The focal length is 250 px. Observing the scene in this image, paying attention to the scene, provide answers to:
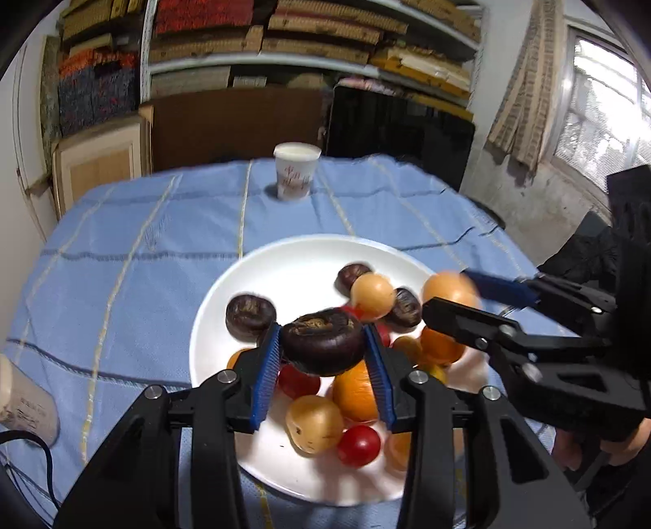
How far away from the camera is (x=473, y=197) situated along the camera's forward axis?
146.7 centimetres

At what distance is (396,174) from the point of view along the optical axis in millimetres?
554

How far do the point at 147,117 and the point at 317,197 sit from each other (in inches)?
40.11

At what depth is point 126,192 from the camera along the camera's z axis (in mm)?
375

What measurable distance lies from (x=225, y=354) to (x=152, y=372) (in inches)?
2.97

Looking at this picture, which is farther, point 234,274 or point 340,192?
point 340,192

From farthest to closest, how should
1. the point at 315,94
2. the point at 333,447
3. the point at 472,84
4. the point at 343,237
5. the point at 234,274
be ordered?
the point at 472,84, the point at 315,94, the point at 343,237, the point at 234,274, the point at 333,447

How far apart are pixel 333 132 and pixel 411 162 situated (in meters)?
0.511

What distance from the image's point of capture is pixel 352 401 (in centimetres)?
14.6

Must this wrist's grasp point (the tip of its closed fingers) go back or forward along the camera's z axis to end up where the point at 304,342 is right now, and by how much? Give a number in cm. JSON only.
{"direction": "back", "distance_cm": 2.7}

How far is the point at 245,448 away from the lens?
0.398ft

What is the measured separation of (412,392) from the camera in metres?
0.071

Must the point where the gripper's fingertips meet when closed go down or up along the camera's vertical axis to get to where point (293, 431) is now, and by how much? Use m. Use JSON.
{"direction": "down", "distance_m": 0.068}

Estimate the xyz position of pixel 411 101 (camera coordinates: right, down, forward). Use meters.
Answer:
(0.475, -0.882, 1.043)

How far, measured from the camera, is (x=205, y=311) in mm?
182

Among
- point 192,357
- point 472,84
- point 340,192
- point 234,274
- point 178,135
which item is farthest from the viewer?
point 472,84

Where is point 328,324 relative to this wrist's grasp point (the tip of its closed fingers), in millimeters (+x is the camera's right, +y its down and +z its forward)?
(3, -10, -18)

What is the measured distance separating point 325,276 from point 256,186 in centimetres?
25.3

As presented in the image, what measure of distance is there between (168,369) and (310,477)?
5.68 inches

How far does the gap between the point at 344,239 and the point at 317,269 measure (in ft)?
0.153

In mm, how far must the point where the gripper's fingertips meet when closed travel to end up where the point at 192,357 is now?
97

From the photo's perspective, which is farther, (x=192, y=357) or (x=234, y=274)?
(x=234, y=274)

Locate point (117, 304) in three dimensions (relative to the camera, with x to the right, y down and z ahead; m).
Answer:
(-0.223, 0.040, 0.204)

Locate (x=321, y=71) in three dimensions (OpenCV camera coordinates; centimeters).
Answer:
(-0.3, -101.4, 99.2)

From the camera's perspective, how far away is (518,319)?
0.877 feet

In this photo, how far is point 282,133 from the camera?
42.28 inches

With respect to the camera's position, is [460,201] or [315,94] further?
[315,94]
